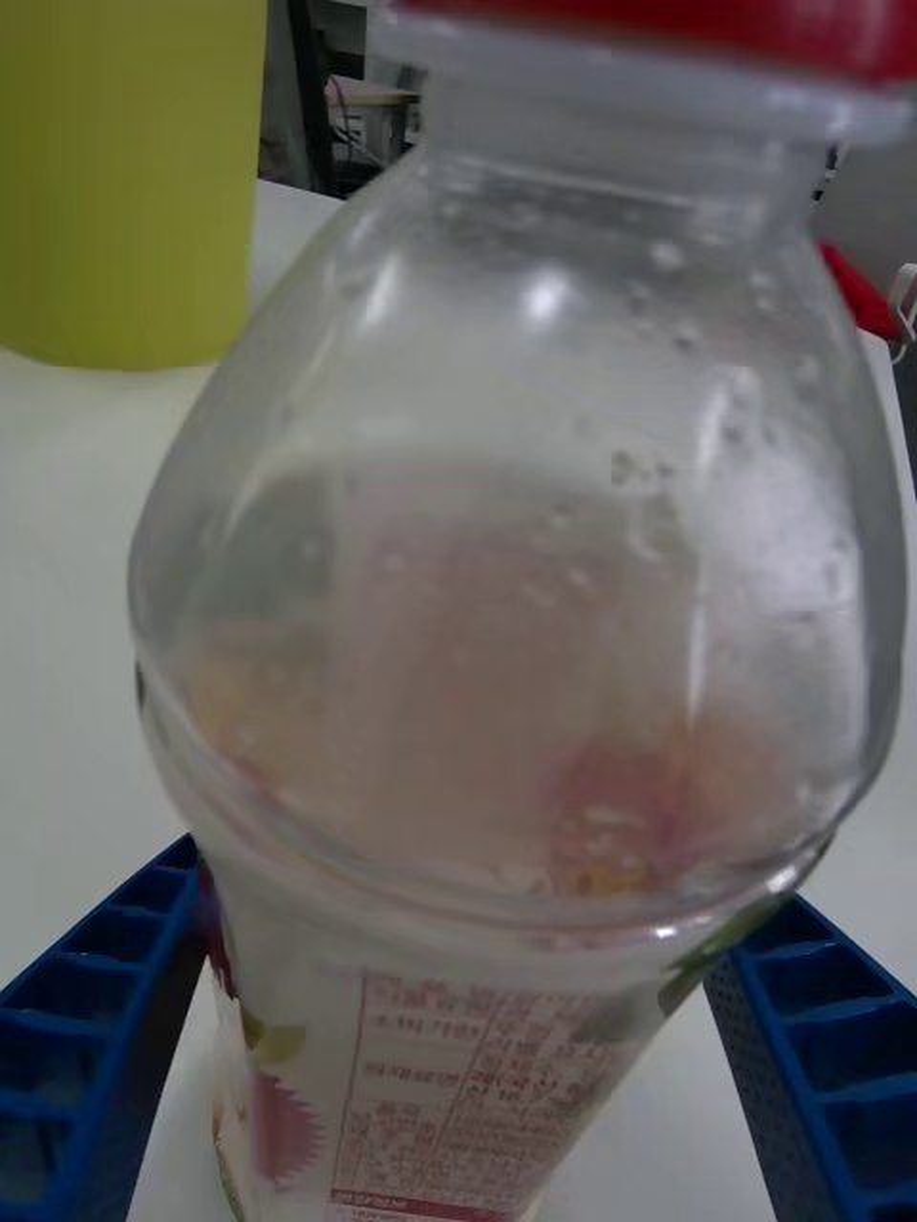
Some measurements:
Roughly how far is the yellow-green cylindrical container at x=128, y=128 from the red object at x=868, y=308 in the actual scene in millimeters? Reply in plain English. The yellow-green cylindrical container at x=128, y=128 and the red object at x=868, y=308 are 2382 mm apart.
